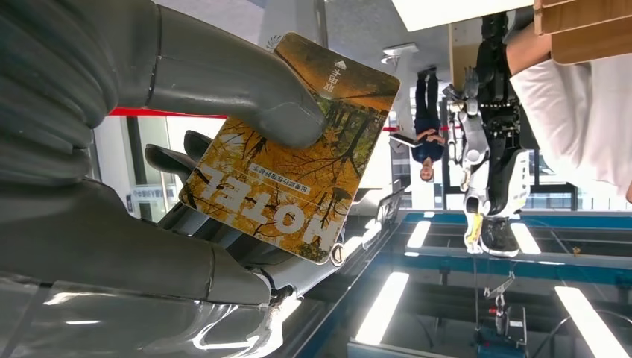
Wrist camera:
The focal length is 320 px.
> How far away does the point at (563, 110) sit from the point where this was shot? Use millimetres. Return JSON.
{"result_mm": 740}
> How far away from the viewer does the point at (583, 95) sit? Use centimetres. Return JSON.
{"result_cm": 72.9}
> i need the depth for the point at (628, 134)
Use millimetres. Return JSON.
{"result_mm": 693}
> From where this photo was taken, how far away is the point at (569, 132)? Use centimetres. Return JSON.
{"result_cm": 74.5}
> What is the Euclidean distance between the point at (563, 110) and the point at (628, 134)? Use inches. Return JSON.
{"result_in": 5.2}
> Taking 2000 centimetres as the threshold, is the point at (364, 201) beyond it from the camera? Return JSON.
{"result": false}
